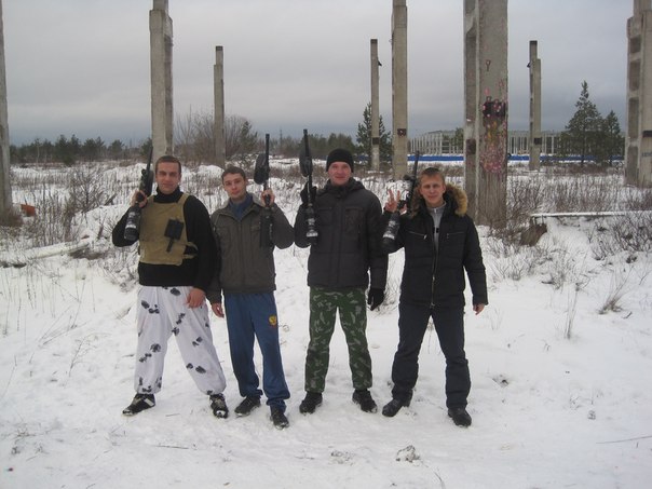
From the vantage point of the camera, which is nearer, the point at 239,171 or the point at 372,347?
the point at 239,171

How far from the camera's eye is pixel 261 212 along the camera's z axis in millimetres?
3895

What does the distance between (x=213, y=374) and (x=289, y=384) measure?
2.79 feet

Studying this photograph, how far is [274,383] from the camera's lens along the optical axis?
392cm

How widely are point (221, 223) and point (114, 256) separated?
489 centimetres

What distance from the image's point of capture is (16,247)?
8.47 metres

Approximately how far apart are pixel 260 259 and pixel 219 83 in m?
21.1

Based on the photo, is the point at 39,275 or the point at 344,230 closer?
the point at 344,230

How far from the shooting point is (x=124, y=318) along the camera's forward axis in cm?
631

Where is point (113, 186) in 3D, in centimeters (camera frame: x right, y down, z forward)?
(-609, -167, 1453)

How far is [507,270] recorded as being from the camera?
6.65 metres

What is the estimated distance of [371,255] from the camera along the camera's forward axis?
13.0ft

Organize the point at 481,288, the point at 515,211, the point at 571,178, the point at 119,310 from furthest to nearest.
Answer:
the point at 571,178 > the point at 515,211 > the point at 119,310 > the point at 481,288

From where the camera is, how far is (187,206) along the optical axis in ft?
12.9

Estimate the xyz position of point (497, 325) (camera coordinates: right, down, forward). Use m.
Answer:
(1.82, 0.86, 5.38)

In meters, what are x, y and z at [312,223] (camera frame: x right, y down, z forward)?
(-0.10, -0.15, 3.81)

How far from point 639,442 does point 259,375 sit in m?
3.07

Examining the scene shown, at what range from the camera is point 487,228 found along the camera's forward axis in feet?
26.9

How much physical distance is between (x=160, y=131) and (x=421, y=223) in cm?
923

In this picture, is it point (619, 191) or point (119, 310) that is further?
point (619, 191)

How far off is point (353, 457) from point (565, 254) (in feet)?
15.8

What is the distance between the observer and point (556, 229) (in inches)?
302

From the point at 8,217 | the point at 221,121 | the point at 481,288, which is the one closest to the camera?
the point at 481,288
